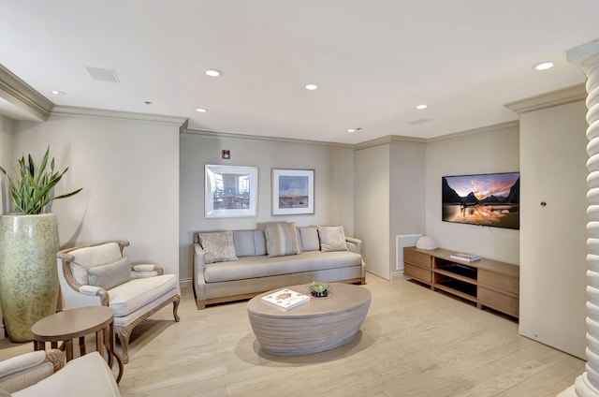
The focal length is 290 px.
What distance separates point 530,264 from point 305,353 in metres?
2.38

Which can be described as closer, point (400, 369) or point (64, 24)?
point (64, 24)

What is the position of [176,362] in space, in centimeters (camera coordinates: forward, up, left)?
(250, -142, 107)

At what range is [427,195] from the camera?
5062 mm

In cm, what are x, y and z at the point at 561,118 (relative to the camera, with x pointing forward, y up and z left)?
(265, 74, -240)

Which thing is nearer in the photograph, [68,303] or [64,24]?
[64,24]

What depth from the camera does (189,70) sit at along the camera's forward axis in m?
2.27

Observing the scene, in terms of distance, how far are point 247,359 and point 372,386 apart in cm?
108

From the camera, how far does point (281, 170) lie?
16.5 feet

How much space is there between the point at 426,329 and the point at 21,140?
486cm

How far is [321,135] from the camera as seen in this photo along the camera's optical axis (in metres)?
4.77

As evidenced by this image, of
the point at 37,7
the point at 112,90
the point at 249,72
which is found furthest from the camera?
the point at 112,90

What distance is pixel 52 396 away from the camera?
136cm

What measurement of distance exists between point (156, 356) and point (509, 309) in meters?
3.78

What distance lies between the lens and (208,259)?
402 centimetres

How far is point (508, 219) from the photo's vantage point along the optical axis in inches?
150

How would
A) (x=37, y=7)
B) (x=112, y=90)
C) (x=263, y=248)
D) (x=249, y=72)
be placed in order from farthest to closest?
(x=263, y=248) → (x=112, y=90) → (x=249, y=72) → (x=37, y=7)

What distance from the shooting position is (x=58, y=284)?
3.02 m

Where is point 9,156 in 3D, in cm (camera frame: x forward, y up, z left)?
(305, 44, 306)

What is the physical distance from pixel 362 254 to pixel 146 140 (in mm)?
3981

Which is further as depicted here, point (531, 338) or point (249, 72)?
point (531, 338)

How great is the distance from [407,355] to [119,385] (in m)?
2.39

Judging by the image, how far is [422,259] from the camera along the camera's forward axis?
14.9 ft
